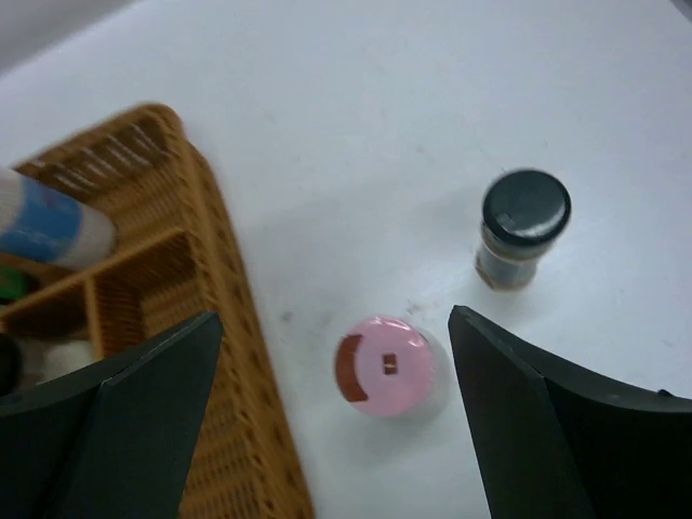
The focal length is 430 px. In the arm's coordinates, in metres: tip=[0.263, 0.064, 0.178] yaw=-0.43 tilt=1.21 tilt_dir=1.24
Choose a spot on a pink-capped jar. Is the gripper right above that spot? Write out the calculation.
Pink-capped jar: at (386, 366)
Going straight down, the gripper lands at: (369, 341)
Error right in the picture ≈ 0.008 m
Error up in the picture ≈ -0.012 m
Picture right, in the arm's axes = (cos(yaw), sin(yaw)) = (cos(-0.43), sin(-0.43)) = (0.909, -0.417)
Picture up, in the arm's axes = (-sin(yaw), cos(yaw)) = (0.417, 0.909)
Move = error right · picture right + error up · picture up = 0.008 · (0.909, -0.417) + (-0.012) · (0.417, 0.909) = (0.002, -0.014) m
New position = tip + move = (0.263, 0.064) + (0.002, -0.014) = (0.265, 0.050) m
Distance to move = √(0.002² + (-0.014)²) = 0.014 m
Lined up (within 0.02 m)? 0.014 < 0.02, so yes
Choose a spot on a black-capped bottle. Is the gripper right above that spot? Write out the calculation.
Black-capped bottle: at (523, 227)
Going straight down, the gripper lands at: (369, 341)
Error right in the picture ≈ 0.076 m
Error up in the picture ≈ 0.049 m
Picture right, in the arm's axes = (cos(yaw), sin(yaw)) = (cos(-0.43), sin(-0.43)) = (0.909, -0.417)
Picture up, in the arm's axes = (-sin(yaw), cos(yaw)) = (0.417, 0.909)
Move = error right · picture right + error up · picture up = 0.076 · (0.909, -0.417) + 0.049 · (0.417, 0.909) = (0.090, 0.013) m
New position = tip + move = (0.263, 0.064) + (0.090, 0.013) = (0.353, 0.077) m
Distance to move = √(0.090² + 0.013²) = 0.091 m
Lined up (within 0.02 m)? 0.091 ≥ 0.02, so no
